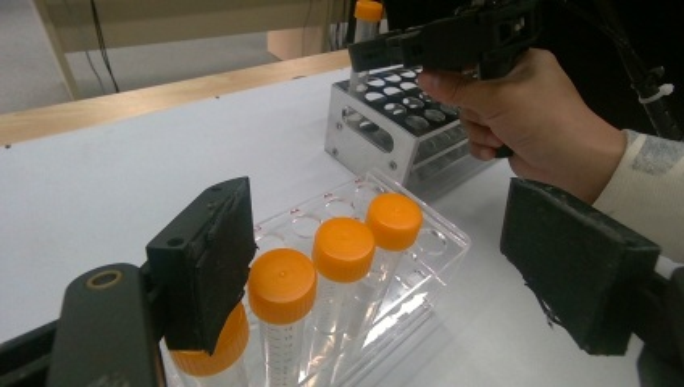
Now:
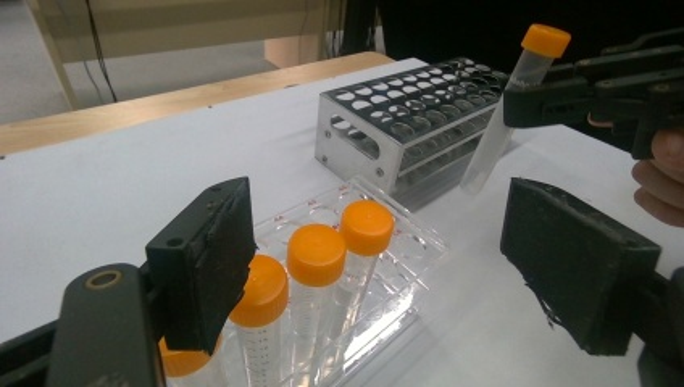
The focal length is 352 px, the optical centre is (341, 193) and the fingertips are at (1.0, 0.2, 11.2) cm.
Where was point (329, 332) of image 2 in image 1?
[347, 329]
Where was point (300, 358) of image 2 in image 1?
[317, 355]
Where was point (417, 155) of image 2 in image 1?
[430, 149]
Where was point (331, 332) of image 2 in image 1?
[349, 329]
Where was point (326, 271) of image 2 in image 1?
[355, 266]
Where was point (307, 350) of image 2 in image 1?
[324, 347]
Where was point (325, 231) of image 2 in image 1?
[352, 224]
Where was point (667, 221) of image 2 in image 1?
out of view
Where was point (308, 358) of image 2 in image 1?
[326, 355]
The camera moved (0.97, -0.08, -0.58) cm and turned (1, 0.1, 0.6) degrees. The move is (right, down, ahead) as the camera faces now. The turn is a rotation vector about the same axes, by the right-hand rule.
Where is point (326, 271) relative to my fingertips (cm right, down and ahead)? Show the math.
Match in image 1: (355, 266)
Lens distortion: small
Corrected for the turn = (355, 266) rotated by (-1, -0.1, -0.6) degrees = (355, 272)
Disparity in x = 355 - 326 = 29 px
Pixels from centre = 355 - 341 = 14 px
Depth = (focal length * move right - pixels from centre * move ahead) / disparity = (352 * 0.97 - 14 * (-0.58)) / 29 = (341.44 - (-8.12)) / 29 = 349.56 / 29 = 12.1 cm
Right of the camera = (x - centre x) * depth / focal length = (326 - 341) * 12.1 / 352 = -0.5 cm
Down from the camera = (y - centre y) * depth / focal length = (271 - 193) * 12.1 / 352 = 2.7 cm
From the fingertips = (right, down, depth) - fingertips = (-0.5, 2.7, 12.1) - (1.0, 0.2, 11.2) = (-1.5, 2.5, 0.9) cm
Would closing now pinch that exact spot? no
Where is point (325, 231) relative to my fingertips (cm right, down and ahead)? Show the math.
Match in image 1: (352, 224)
Lens distortion: small
Corrected for the turn = (352, 224) rotated by (-1, -0.1, -0.6) degrees = (352, 230)
Disparity in x = 352 - 325 = 27 px
Pixels from centre = 352 - 341 = 11 px
Depth = (focal length * move right - pixels from centre * move ahead) / disparity = (352 * 0.97 - 11 * (-0.58)) / 27 = (341.44 - (-6.38)) / 27 = 347.82 / 27 = 12.9 cm
Right of the camera = (x - centre x) * depth / focal length = (325 - 341) * 12.9 / 352 = -0.6 cm
Down from the camera = (y - centre y) * depth / focal length = (231 - 193) * 12.9 / 352 = 1.4 cm
From the fingertips = (right, down, depth) - fingertips = (-0.6, 1.4, 12.9) - (1.0, 0.2, 11.2) = (-1.6, 1.2, 1.7) cm
Would closing now pinch that exact spot? maybe
